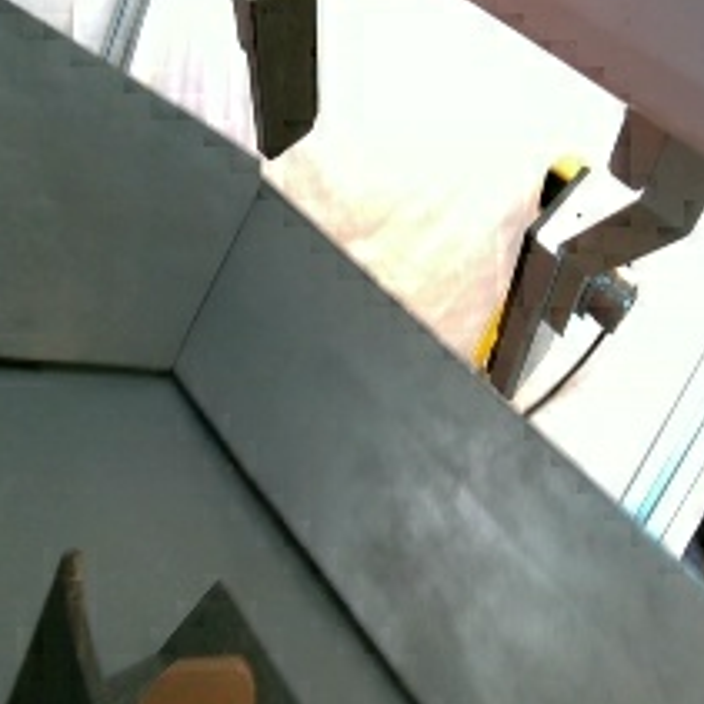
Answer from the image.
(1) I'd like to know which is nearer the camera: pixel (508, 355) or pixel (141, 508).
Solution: pixel (508, 355)
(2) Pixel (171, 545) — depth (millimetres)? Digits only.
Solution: 338
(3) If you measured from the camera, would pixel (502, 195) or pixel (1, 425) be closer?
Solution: pixel (1, 425)
